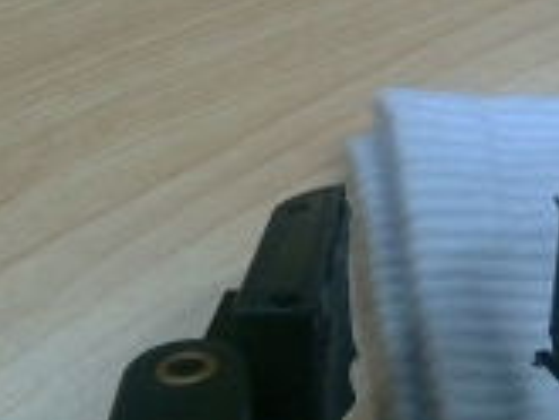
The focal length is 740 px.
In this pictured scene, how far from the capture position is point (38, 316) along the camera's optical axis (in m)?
0.140

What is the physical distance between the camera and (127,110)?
16.3 centimetres

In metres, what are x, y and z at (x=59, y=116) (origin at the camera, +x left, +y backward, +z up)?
(0.045, -0.163, 0.019)

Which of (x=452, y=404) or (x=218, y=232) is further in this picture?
(x=218, y=232)

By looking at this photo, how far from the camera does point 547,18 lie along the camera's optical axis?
16.7cm

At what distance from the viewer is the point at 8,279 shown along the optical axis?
0.475 feet

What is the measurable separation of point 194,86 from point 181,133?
0.041ft

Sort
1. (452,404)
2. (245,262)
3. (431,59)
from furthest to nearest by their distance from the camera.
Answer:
(431,59), (245,262), (452,404)

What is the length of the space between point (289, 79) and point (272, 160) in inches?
0.85

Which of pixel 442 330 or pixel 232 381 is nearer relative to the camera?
pixel 232 381

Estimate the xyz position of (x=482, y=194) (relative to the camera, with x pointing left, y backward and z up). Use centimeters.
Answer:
(-3.6, -12.6, 0.3)

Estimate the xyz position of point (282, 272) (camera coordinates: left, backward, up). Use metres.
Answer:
(-0.001, -0.082, -0.007)

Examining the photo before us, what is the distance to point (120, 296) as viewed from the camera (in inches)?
5.55

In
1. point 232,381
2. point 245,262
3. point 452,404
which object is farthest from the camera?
point 245,262

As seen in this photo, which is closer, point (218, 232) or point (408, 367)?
point (408, 367)

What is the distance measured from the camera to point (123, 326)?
0.138 m

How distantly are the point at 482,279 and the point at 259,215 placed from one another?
4.9 cm

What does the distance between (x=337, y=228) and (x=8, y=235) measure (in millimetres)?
82

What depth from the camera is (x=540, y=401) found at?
10.6cm

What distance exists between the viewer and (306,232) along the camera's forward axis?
0.091m

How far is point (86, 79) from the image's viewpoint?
6.61 inches

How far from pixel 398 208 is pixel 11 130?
0.085m

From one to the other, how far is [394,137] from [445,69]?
4.1 cm
